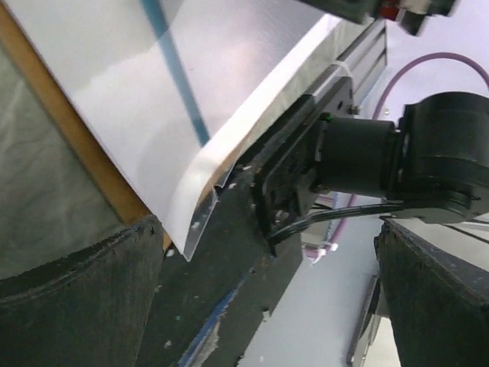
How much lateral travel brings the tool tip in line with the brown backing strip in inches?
2.4 in to the left

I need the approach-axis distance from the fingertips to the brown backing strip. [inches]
0.5 in

